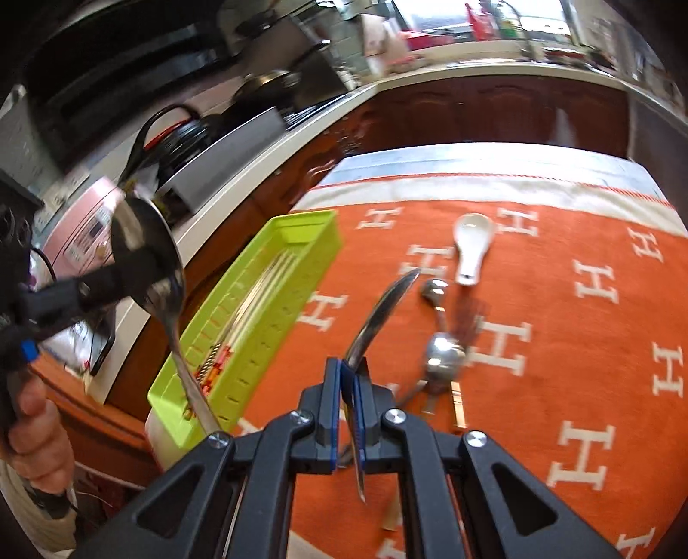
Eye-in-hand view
depth reading for the spot at 519,203 (cm): 24.5
depth reading for the spot at 514,180 (cm): 27.2
depth reading for the spot at 550,270 (cm): 18.2
depth reading for the spot at 314,207 (cm): 42.7
